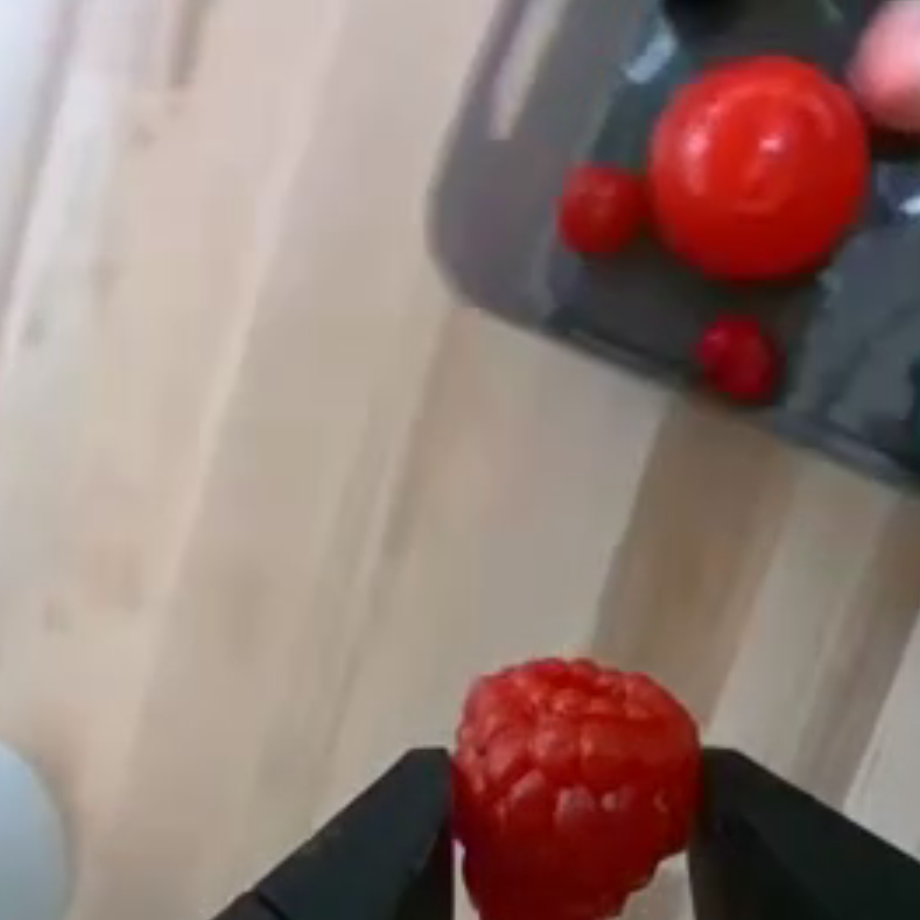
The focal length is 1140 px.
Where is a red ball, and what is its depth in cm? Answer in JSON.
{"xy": [764, 134], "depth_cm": 27.6}
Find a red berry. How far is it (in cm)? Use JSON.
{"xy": [606, 201], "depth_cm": 30.8}
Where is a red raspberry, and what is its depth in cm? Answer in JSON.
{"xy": [575, 739], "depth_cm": 10.0}
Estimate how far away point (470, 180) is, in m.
0.27
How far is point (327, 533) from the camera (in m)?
0.36
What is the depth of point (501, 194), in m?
0.28
